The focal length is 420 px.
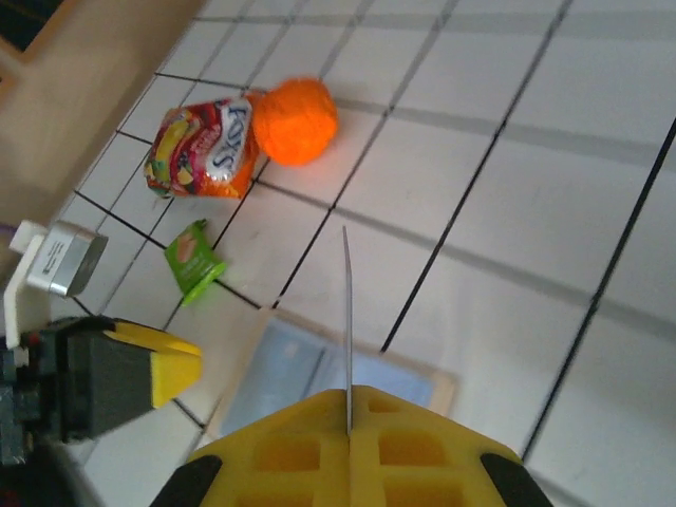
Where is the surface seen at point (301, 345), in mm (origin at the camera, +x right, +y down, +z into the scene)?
(-25, 62, 294)

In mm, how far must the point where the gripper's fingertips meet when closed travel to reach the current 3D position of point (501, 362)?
177

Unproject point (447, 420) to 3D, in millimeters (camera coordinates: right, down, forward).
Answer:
(19, 29, 73)

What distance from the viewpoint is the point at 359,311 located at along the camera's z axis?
0.973 ft

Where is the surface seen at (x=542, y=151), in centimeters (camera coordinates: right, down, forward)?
(13.9, -7.2, 28.1)

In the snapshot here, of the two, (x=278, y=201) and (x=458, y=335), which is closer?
(x=458, y=335)

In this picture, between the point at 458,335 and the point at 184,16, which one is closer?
the point at 458,335

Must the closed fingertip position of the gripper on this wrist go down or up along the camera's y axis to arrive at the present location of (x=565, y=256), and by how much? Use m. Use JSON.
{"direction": "up", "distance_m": 0.035}

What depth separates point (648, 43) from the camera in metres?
0.278

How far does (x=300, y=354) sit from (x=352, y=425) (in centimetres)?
22.5

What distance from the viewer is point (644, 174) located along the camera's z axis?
0.246 meters

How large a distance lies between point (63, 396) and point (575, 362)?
0.287m

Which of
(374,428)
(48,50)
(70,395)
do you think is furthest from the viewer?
(48,50)

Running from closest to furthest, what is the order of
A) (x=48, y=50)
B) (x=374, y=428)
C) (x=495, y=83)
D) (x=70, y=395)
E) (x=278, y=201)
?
(x=374, y=428) < (x=70, y=395) < (x=495, y=83) < (x=278, y=201) < (x=48, y=50)

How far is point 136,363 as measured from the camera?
0.802 feet

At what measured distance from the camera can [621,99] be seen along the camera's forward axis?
27.1cm

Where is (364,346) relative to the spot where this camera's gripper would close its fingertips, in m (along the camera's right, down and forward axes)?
(0.016, 0.026, 0.191)

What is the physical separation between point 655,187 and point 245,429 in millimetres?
272

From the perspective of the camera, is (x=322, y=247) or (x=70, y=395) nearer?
(x=70, y=395)

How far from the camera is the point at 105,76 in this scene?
2.042 feet

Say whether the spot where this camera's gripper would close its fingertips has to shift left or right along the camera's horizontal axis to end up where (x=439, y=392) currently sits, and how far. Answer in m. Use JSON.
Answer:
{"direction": "right", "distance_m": 0.059}

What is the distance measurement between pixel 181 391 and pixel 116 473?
0.147 m

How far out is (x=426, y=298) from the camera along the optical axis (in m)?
0.278

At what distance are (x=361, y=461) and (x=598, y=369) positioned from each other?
20.9 centimetres

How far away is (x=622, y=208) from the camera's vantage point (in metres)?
0.244

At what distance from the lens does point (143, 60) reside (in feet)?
2.136

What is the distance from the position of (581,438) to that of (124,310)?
0.399 m
